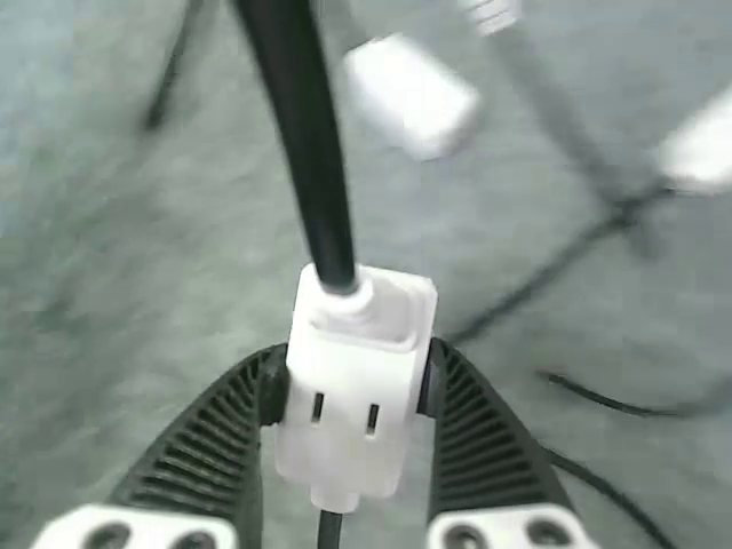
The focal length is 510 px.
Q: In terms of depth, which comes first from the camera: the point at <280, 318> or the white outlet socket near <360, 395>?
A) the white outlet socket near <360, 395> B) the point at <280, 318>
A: A) the white outlet socket near <360, 395>
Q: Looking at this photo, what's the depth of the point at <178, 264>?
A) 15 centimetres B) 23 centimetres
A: B) 23 centimetres
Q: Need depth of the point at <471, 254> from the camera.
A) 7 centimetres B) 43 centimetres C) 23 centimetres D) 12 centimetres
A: C) 23 centimetres
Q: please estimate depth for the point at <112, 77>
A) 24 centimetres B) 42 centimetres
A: A) 24 centimetres
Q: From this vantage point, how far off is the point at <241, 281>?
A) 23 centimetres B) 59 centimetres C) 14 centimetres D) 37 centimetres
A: A) 23 centimetres
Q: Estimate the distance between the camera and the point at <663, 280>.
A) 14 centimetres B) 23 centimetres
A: B) 23 centimetres
